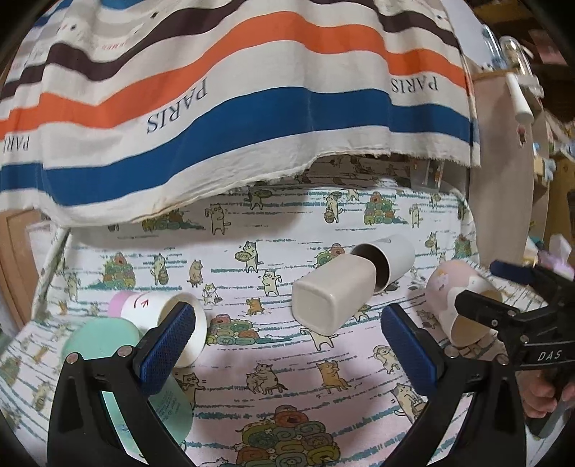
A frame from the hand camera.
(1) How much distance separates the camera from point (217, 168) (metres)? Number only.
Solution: 0.236
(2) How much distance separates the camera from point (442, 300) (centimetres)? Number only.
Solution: 20.2
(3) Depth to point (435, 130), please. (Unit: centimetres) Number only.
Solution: 32.4
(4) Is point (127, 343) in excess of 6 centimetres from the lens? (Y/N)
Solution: Y
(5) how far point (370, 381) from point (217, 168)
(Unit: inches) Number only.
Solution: 11.0
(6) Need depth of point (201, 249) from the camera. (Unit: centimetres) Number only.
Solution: 34.2
